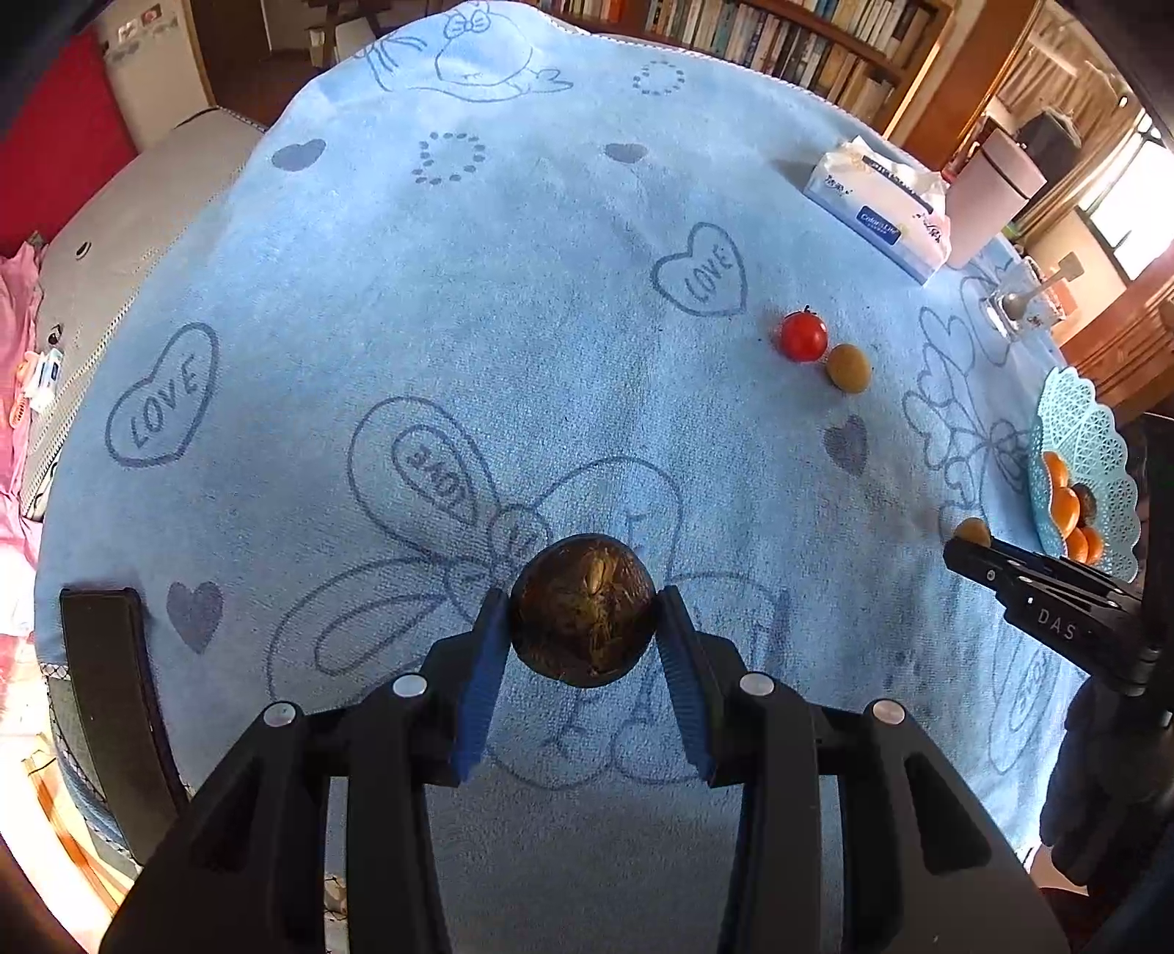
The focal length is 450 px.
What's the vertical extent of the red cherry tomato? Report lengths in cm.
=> 2.1 cm
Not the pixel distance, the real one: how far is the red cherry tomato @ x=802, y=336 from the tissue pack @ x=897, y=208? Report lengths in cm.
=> 18.1 cm
